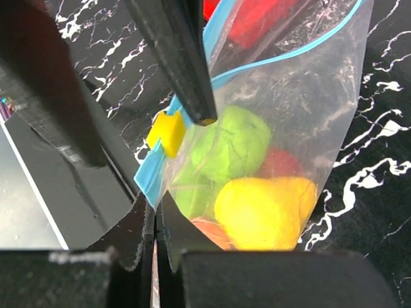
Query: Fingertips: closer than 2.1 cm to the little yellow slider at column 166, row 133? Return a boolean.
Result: False
